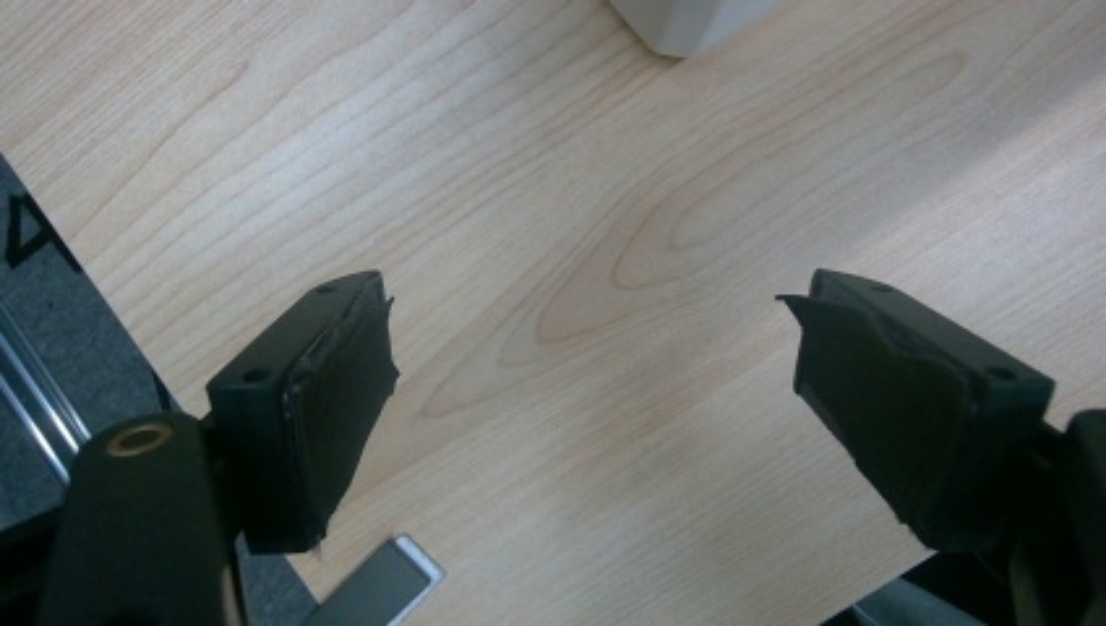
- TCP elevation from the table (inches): 2.9
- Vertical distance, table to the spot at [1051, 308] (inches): 0.0
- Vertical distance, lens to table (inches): 7.3
